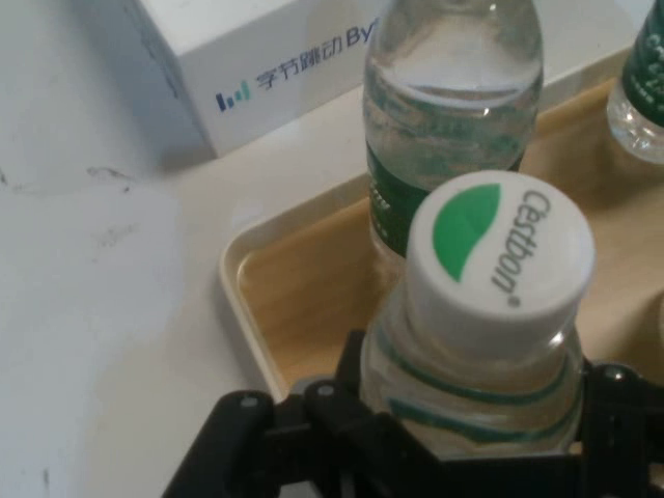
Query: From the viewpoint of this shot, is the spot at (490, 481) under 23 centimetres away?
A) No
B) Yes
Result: B) Yes
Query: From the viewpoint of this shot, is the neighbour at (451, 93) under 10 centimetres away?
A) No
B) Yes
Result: A) No
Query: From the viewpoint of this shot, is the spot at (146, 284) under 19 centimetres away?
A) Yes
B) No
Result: B) No
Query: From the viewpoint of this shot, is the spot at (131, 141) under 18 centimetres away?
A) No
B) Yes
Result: A) No
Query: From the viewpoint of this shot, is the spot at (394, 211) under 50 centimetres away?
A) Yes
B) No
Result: A) Yes
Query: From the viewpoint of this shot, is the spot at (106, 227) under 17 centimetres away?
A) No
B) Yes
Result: A) No
